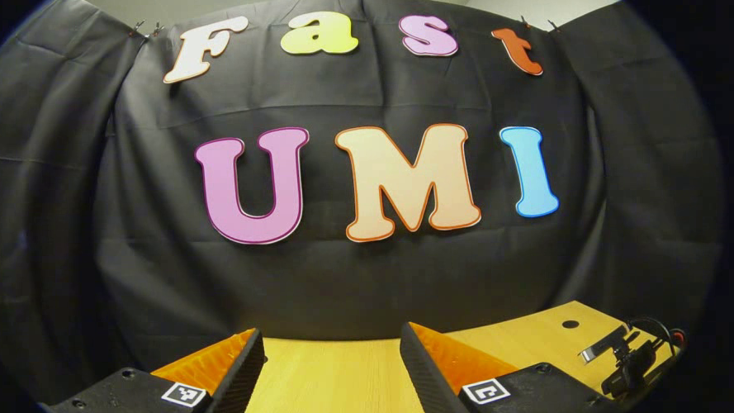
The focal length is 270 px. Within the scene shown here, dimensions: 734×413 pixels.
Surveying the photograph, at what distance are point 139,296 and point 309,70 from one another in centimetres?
87.4

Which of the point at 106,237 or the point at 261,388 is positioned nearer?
the point at 261,388

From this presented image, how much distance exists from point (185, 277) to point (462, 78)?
1.01m

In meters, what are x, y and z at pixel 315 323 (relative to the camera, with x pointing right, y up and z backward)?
(-0.122, -0.337, -0.601)

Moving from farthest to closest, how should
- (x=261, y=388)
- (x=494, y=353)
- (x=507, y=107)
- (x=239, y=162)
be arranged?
(x=507, y=107), (x=239, y=162), (x=494, y=353), (x=261, y=388)

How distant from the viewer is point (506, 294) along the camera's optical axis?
62.1 centimetres

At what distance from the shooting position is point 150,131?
0.56 meters

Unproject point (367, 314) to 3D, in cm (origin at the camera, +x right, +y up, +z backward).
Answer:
(0.7, -30.6, -61.3)

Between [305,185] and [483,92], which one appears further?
[483,92]

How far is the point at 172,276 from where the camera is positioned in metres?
0.53

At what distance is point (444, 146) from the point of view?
0.63m

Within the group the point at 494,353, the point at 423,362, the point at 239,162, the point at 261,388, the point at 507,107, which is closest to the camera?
the point at 423,362

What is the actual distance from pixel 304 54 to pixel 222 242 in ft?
2.11

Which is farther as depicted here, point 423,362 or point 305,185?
point 305,185

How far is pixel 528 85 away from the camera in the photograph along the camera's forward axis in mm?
680

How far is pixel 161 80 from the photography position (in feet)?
1.94

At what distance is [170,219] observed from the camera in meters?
0.54

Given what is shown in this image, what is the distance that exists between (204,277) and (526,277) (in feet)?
2.86

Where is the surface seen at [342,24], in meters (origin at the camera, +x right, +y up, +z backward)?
(-0.054, 0.682, -0.673)

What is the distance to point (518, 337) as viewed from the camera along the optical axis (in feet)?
1.65

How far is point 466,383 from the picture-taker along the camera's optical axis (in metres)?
0.08

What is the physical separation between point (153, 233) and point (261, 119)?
1.478ft

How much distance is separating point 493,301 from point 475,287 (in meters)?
0.08
